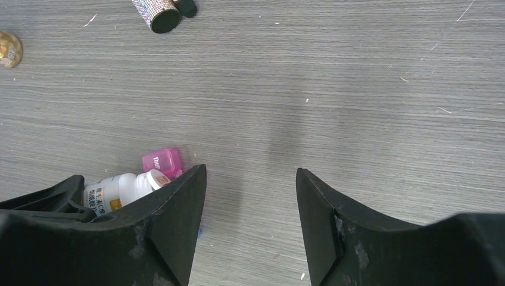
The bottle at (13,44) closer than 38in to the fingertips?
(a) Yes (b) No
(a) Yes

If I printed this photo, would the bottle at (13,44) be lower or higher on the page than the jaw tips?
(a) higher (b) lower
(a) higher

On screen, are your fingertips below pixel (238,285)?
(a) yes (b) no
(b) no

